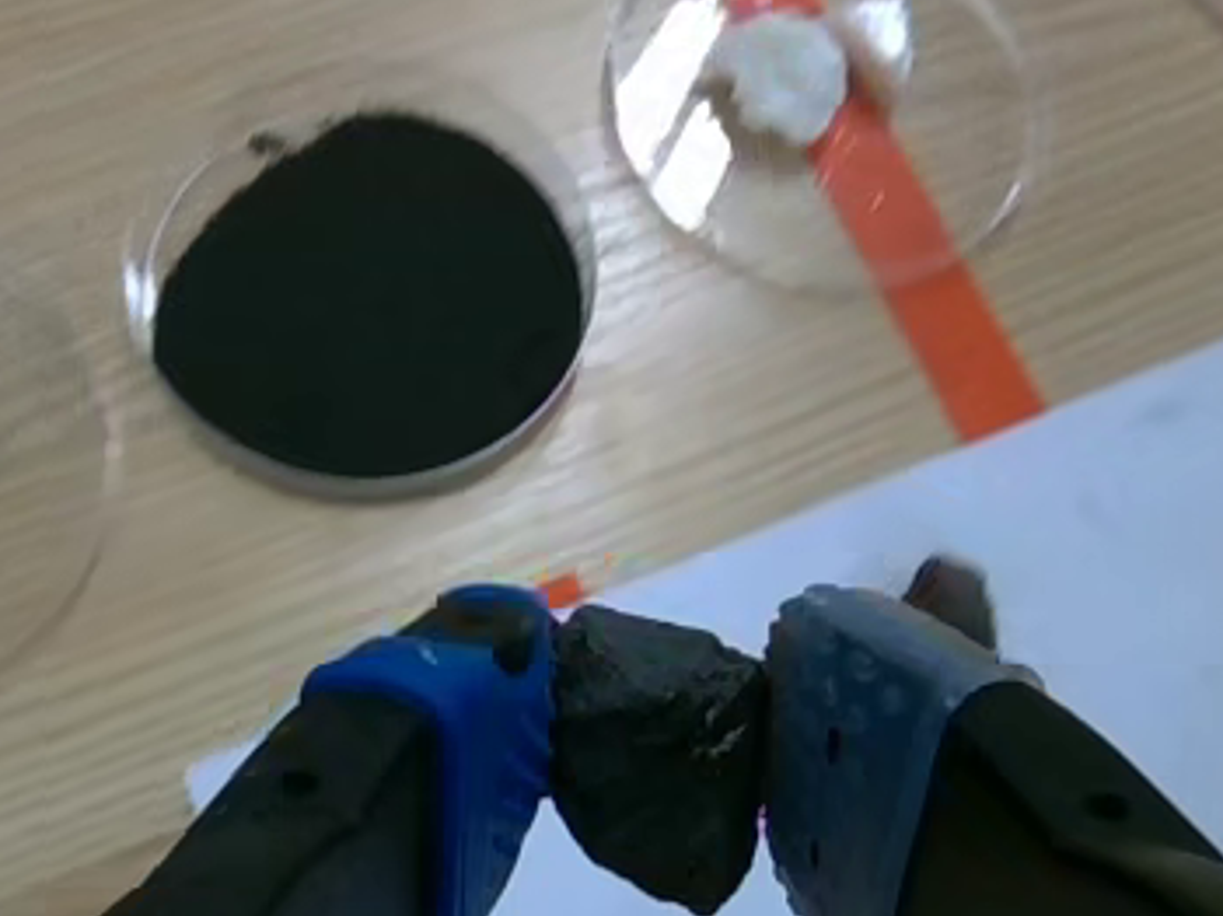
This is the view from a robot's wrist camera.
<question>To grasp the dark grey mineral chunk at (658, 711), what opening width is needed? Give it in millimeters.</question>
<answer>22 mm</answer>
